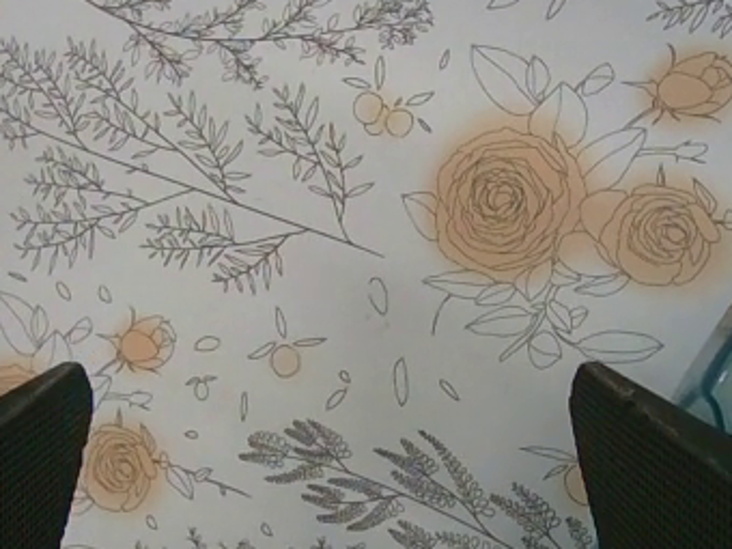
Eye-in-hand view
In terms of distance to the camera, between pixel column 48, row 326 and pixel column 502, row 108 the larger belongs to pixel column 48, row 326.
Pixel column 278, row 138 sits 252 mm from the camera.
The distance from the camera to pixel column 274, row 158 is 252 mm.
